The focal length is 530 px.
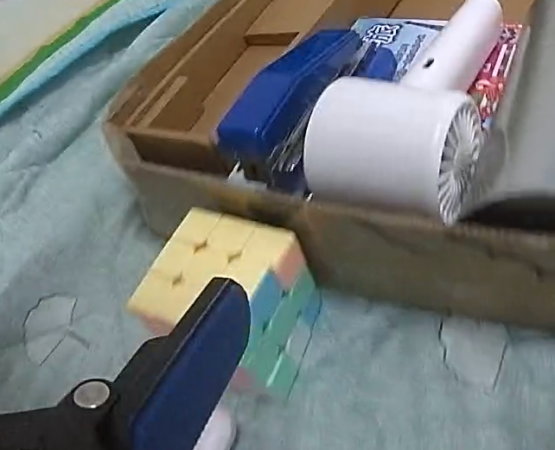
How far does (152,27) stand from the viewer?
0.529 m

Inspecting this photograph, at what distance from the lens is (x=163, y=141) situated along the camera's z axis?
0.921 ft

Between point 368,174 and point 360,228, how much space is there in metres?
0.021

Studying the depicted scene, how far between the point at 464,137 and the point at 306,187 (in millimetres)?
74

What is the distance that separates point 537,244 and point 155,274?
15.5 centimetres

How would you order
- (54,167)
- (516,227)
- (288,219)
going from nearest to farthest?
(516,227) < (288,219) < (54,167)

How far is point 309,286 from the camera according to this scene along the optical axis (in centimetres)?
23.9

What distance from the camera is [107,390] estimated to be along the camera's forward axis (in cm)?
8.2

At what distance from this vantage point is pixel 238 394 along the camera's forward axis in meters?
0.237

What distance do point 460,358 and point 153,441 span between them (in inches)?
6.40

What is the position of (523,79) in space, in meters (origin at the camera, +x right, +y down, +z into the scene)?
(0.099, -0.059, 0.194)

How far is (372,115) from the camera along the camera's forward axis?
0.194 meters

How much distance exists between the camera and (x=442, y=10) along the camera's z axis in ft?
1.402

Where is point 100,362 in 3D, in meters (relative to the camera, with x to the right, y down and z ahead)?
(-0.101, 0.077, 0.277)

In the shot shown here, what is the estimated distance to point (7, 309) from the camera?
0.329 meters

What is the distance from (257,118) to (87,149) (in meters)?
0.264

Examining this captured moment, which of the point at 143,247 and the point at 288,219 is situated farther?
the point at 143,247

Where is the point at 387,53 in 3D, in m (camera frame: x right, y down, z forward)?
(0.061, -0.098, 0.287)

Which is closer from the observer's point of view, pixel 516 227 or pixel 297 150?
pixel 516 227

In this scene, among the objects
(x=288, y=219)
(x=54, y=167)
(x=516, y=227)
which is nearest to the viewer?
(x=516, y=227)

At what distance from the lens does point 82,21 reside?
0.870 m

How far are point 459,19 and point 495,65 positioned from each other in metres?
0.037

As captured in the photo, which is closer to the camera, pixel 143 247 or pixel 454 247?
pixel 454 247
